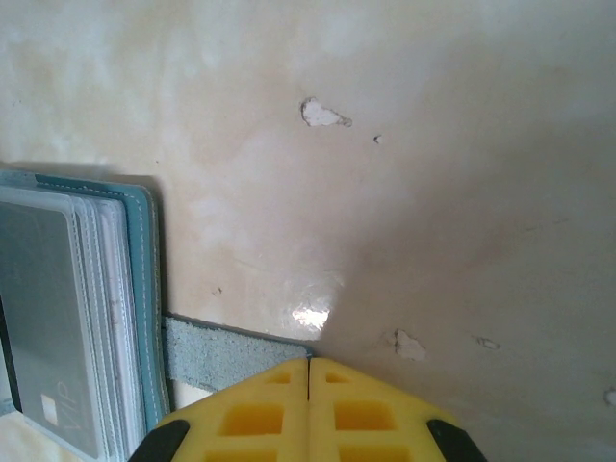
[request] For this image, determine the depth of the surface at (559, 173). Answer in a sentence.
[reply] The camera is 0.064 m from the surface at (559, 173).
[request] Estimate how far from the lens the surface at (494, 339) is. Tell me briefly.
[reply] About 0.075 m from the camera.
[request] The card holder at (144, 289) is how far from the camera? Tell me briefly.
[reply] Close to 0.110 m.
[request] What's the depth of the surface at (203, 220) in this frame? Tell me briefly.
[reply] About 0.103 m.
